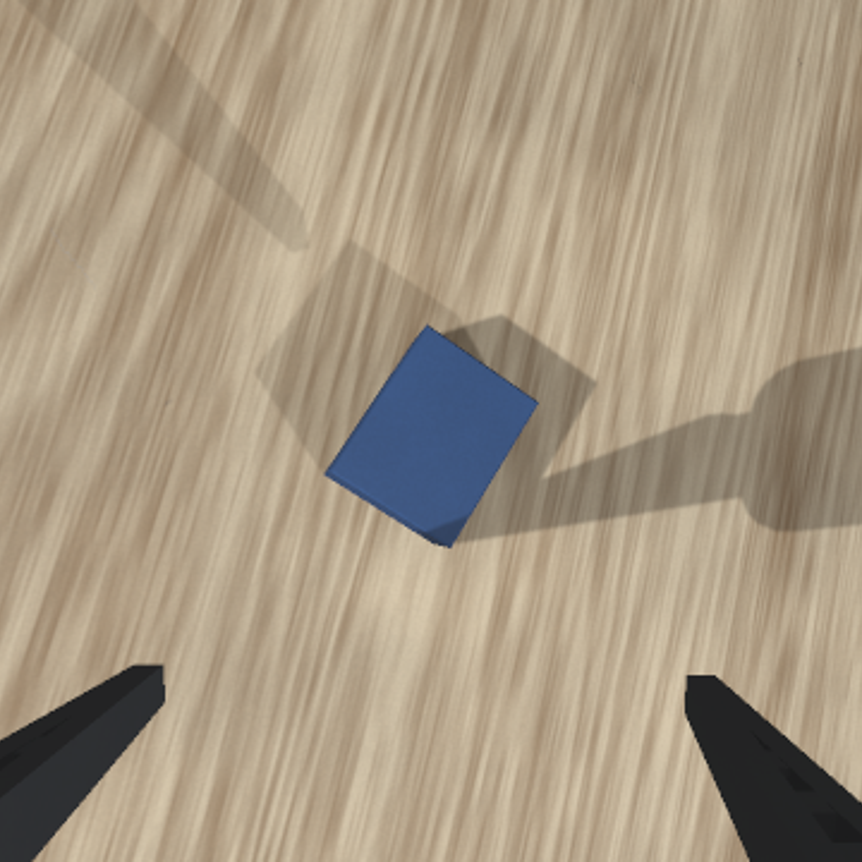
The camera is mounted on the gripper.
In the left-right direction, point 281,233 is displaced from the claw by 0.04 metres left.
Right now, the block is 0.06 metres from the gripper tips.
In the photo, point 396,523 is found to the left of the gripper.
